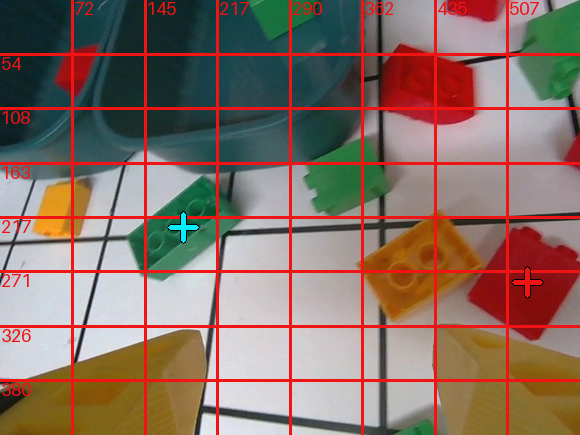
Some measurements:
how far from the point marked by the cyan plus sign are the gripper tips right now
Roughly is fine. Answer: 0.16 meters.
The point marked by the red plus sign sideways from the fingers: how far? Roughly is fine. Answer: Right by 0.09 meters.
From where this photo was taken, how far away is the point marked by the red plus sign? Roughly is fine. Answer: 0.16 meters.
